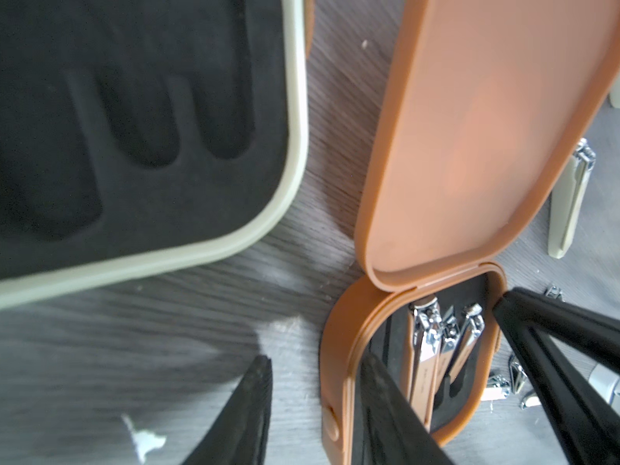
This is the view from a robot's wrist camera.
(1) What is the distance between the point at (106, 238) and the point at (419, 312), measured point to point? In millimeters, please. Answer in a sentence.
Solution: The 3D distance between the point at (106, 238) and the point at (419, 312) comes to 112 mm.
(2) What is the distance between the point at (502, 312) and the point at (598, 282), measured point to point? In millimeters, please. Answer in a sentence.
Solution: The 3D distance between the point at (502, 312) and the point at (598, 282) comes to 297 mm.
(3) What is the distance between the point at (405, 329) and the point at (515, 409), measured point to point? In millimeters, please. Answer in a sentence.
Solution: The 3D distance between the point at (405, 329) and the point at (515, 409) comes to 257 mm.
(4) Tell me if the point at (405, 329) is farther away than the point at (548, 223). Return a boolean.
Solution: False
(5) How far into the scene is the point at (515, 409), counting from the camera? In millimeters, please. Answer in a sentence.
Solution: The depth of the point at (515, 409) is 266 mm.
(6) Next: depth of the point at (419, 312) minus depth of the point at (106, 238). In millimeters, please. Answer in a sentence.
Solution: In this image, the point at (419, 312) is behind the point at (106, 238) by roughly 59 mm.
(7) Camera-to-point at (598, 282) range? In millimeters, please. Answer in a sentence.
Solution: The estimated depth of the point at (598, 282) from the camera is 299 mm.
